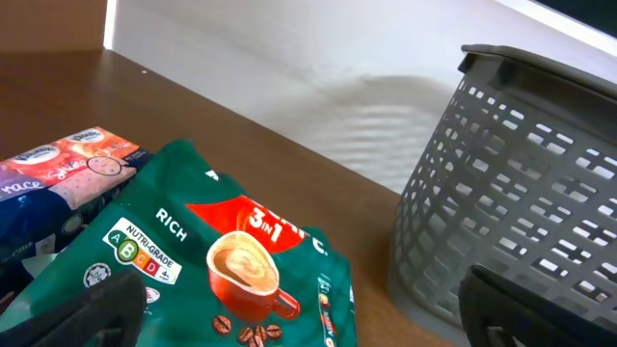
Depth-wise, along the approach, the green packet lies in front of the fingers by 91mm.
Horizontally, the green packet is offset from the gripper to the left.
